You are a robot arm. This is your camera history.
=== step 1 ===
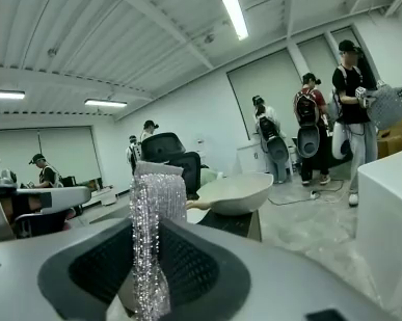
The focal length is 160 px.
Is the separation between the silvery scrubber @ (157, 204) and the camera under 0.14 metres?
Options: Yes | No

Yes

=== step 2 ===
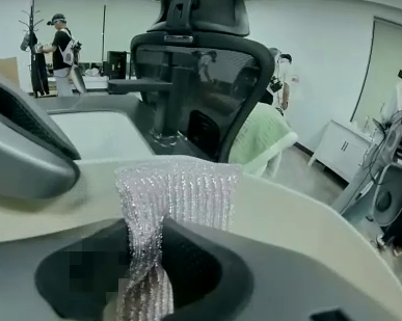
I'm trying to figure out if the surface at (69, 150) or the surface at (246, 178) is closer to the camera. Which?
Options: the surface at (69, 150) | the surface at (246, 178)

the surface at (69, 150)

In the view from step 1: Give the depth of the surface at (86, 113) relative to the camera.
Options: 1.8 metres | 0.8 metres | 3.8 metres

3.8 metres

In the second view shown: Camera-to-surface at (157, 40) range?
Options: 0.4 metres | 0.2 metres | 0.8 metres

0.4 metres

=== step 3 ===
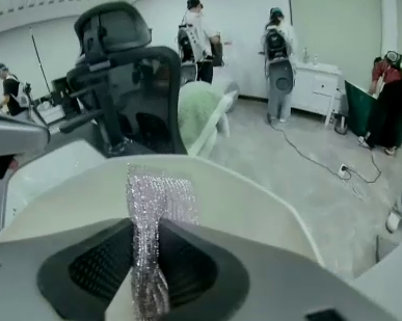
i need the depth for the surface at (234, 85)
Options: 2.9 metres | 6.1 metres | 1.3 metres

2.9 metres

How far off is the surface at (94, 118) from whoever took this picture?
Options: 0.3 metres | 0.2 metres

0.3 metres

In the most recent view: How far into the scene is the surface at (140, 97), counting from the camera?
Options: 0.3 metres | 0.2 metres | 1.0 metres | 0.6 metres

0.6 metres

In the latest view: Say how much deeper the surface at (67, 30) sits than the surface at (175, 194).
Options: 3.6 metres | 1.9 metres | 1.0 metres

1.9 metres

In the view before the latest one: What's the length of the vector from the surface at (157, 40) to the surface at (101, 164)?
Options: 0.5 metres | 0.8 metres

0.5 metres

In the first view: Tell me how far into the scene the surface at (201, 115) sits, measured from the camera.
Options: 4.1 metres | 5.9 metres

4.1 metres

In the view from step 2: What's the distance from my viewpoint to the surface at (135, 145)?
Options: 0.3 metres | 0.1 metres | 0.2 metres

0.3 metres

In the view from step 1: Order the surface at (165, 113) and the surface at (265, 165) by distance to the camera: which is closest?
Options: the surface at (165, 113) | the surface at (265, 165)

the surface at (265, 165)

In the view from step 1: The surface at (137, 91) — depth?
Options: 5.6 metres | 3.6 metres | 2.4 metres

3.6 metres

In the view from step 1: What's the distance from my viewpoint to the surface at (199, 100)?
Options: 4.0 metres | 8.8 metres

4.0 metres

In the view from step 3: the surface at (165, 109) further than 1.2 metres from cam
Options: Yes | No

No

